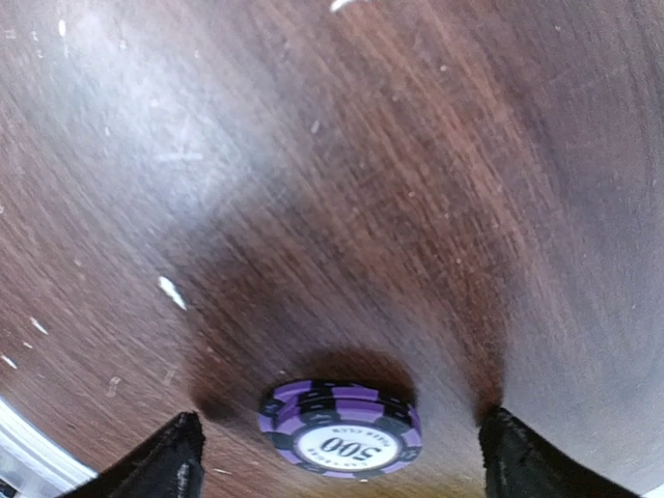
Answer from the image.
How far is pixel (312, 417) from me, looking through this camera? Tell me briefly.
About 78 mm from the camera.
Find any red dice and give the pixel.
This photo doesn't show any red dice.
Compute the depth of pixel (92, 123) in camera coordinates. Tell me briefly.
Approximately 54 mm.
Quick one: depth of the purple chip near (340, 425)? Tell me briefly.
About 78 mm from the camera.
